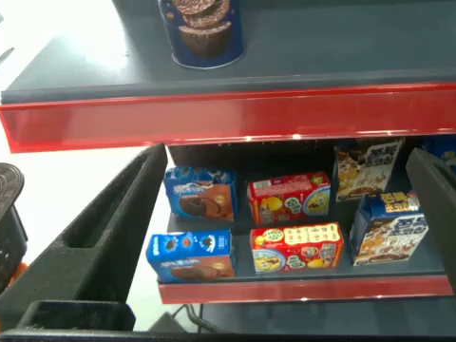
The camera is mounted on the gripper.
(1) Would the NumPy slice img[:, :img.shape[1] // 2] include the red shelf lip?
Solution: No
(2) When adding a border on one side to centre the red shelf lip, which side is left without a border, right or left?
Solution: Left
